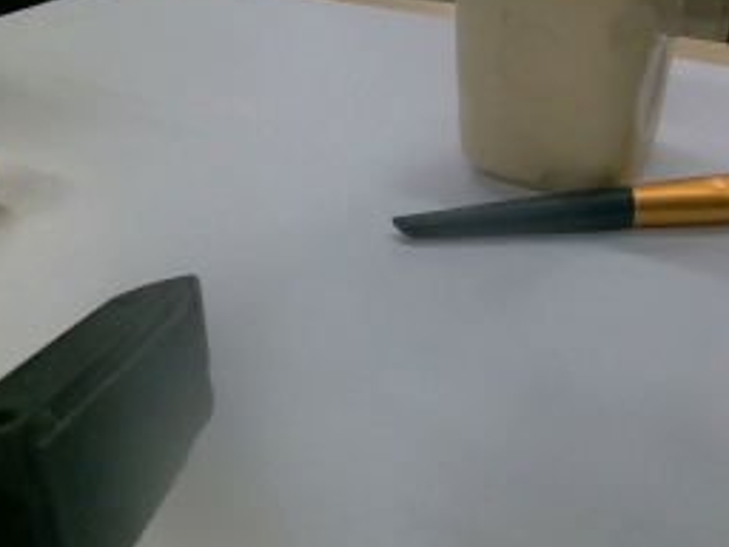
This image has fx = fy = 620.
Compute the depth difference, the point at (115, 206) minus the point at (371, 329). Report lengths in millimeters.
Answer:
85
Need depth of the point at (422, 462) from the camera. Report lengths in millimeters.
Answer:
178
Which has the larger depth value, the point at (365, 206) or the point at (414, 118)?
Answer:
point at (414, 118)
Does the point at (92, 52) sit beyond the 1000 millimetres mark from the camera? Answer yes or no.
Answer:
no
how far is it the point at (115, 206) to the point at (422, 462)
Report lengths in millimeters.
Answer:
203
For this image, determine the depth of the point at (243, 21). Report lengths in millimeters.
Answer:
508
